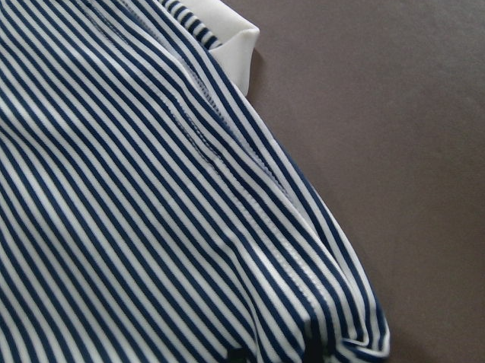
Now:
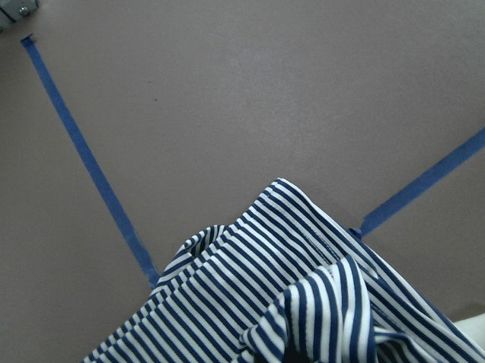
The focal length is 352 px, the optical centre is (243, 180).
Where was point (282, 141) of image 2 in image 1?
out of view
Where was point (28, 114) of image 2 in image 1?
out of view
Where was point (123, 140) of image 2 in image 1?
out of view
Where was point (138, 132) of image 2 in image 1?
out of view
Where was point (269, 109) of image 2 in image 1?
out of view
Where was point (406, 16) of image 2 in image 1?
out of view
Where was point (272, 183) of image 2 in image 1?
out of view
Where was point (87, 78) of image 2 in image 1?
out of view
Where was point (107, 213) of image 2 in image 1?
out of view
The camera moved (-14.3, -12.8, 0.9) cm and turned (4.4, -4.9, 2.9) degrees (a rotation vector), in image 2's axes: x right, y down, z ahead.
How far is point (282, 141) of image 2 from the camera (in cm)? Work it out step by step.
In image 1: out of view, so can't triangulate
Estimated depth ~ 26.4 cm
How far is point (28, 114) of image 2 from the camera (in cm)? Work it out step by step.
In image 1: out of view, so can't triangulate
Estimated depth ~ 32.3 cm
